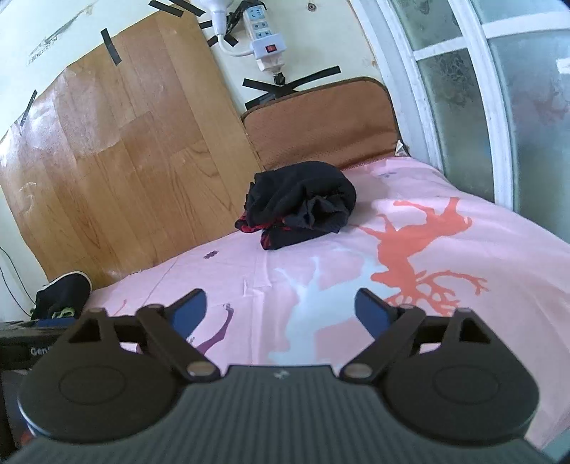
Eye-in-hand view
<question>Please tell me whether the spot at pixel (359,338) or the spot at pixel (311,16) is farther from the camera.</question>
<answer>spot at pixel (311,16)</answer>
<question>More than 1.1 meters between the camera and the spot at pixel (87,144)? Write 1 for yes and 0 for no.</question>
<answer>0</answer>
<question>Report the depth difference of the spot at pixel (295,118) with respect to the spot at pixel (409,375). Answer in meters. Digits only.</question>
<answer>0.476</answer>
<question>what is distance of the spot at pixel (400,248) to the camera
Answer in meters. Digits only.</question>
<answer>0.284</answer>
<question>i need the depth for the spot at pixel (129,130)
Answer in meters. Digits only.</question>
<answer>0.486</answer>
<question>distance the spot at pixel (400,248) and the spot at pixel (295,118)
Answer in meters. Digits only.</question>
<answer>0.374</answer>
